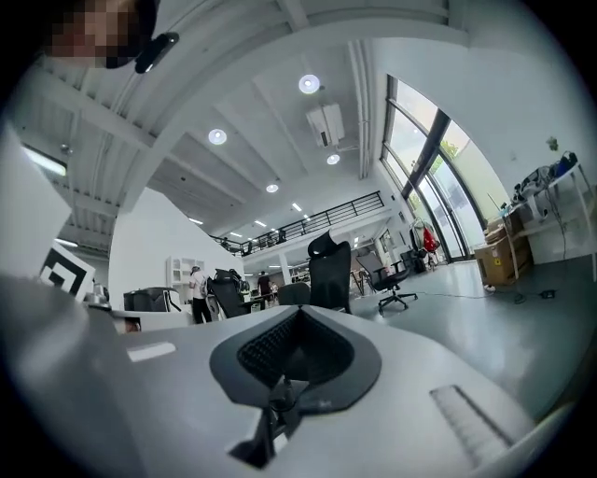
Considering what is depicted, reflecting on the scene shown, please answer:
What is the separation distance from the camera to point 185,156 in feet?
13.694

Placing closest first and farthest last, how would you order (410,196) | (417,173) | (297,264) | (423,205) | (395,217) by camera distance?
(417,173), (423,205), (410,196), (395,217), (297,264)

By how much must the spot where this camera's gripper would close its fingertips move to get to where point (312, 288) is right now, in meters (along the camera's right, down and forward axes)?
(0.098, 0.371, 1.015)

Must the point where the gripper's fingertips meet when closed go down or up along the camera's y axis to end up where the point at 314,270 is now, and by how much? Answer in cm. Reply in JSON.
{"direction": "down", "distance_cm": 22.9}

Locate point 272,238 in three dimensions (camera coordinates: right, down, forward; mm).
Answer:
(-1441, 96, 7129)

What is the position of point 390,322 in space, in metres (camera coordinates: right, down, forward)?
(1.103, 1.061, 1.410)

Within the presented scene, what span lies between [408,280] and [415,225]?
1.559 m

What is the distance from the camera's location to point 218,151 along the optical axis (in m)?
4.553

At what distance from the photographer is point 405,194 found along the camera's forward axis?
400.3 cm

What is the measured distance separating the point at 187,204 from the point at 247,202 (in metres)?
3.336

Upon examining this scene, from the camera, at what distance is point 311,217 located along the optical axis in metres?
6.401

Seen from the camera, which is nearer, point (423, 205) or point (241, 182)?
point (423, 205)

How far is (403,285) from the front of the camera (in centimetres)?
281.0

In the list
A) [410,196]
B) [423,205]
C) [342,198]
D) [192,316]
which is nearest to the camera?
[192,316]

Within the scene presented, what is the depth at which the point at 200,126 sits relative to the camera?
343.4 centimetres

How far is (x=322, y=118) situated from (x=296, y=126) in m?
1.128

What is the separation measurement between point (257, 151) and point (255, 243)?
4.536 meters

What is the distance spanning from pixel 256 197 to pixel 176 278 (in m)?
5.707

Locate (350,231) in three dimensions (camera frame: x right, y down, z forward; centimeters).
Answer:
(203.6, -23.1, 563.8)

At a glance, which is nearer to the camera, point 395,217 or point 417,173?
point 417,173

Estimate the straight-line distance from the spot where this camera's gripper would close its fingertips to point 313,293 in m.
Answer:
1.059

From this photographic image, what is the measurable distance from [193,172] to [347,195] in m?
6.826

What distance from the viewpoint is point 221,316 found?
9.951 feet

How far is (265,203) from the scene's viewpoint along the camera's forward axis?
7145 millimetres

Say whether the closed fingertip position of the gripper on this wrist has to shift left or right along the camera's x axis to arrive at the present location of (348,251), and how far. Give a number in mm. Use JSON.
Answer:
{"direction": "right", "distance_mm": 307}

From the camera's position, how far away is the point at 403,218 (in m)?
4.290

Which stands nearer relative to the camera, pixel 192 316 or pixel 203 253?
pixel 192 316
